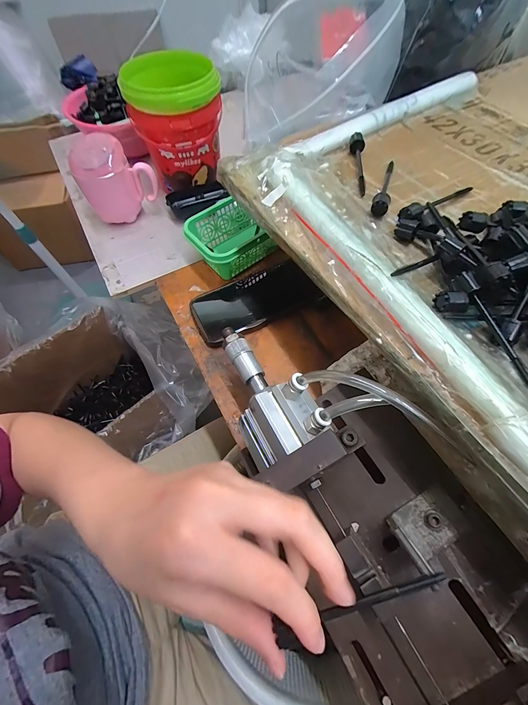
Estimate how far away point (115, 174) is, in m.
0.402
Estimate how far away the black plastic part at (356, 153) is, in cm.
28.6
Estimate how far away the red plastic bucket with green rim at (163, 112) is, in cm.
44.9
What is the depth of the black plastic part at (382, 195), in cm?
26.9
